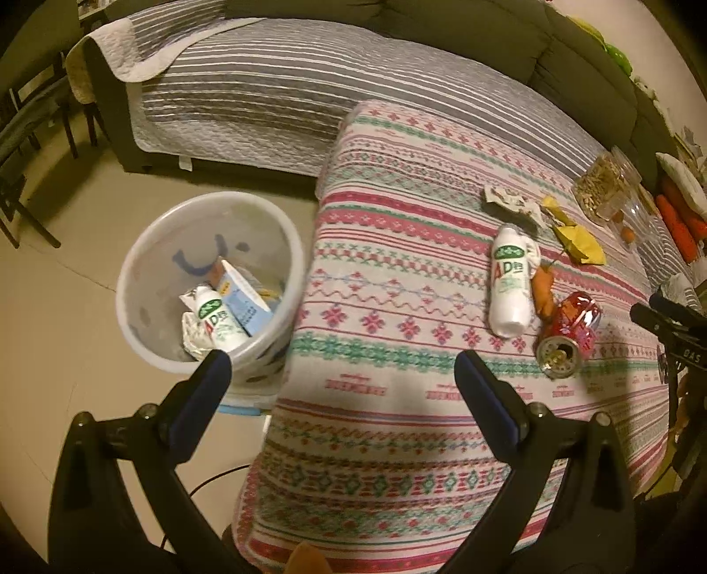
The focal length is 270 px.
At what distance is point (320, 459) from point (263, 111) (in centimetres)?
54.1

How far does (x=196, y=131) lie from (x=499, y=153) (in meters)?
0.609

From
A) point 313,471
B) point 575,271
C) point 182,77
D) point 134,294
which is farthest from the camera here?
point 182,77

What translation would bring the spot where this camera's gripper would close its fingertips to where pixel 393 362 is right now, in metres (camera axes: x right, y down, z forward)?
(0.036, 0.024, 0.051)

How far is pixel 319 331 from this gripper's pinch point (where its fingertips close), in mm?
59

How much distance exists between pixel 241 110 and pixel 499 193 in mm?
482

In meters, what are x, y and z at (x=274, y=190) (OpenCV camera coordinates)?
(-0.180, -0.232, 0.675)

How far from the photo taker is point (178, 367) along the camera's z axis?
166 millimetres

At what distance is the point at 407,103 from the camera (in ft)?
1.253

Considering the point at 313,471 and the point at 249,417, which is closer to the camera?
the point at 313,471

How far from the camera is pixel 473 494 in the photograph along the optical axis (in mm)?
134

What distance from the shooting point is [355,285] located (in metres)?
0.207

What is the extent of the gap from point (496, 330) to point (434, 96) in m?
0.399

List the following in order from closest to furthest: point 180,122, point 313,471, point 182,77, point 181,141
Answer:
point 313,471 < point 182,77 < point 180,122 < point 181,141

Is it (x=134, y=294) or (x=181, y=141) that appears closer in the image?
(x=134, y=294)

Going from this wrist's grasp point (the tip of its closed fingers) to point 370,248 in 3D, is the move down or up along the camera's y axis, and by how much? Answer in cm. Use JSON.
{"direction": "up", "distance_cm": 6.0}

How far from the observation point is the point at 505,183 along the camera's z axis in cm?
32.1

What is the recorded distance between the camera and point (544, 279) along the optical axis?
0.228 m

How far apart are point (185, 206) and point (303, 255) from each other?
14.6 cm

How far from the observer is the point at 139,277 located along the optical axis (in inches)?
8.66

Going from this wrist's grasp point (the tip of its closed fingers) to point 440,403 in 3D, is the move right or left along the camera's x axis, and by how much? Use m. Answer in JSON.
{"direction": "right", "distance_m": 0.069}

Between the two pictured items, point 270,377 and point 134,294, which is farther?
point 270,377

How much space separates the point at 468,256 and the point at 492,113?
342 mm

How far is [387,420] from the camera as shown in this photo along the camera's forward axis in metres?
0.160

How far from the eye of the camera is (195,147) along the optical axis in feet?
1.682

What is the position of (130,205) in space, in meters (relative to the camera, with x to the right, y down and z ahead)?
(-0.621, -0.212, 0.593)

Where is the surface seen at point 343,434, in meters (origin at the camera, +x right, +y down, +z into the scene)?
(0.000, 0.099, 0.152)
